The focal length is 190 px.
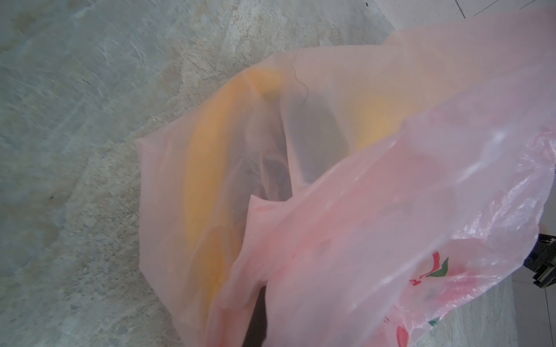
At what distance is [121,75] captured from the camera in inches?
5.08

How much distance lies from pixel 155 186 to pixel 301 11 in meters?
0.240

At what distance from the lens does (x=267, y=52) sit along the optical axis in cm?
19.4

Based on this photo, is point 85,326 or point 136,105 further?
point 136,105

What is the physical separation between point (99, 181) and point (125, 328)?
0.269ft

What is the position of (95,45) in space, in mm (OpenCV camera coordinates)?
(-111, -82, 124)

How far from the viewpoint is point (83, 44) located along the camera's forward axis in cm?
12.1

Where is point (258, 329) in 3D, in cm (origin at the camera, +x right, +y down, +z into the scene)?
(-0.4, 4.6, 6.5)

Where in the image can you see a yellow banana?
(204, 168)

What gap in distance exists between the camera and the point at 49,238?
103 mm

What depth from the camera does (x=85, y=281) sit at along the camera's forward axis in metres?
0.108

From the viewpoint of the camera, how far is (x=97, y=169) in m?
0.117

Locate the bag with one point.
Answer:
(391, 210)

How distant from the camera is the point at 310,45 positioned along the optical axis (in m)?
0.226

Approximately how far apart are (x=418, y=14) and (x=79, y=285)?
0.569 meters

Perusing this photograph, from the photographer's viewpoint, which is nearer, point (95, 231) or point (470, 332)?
point (95, 231)

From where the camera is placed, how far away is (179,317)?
127mm

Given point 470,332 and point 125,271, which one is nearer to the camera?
point 125,271

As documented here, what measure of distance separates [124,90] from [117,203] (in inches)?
2.76
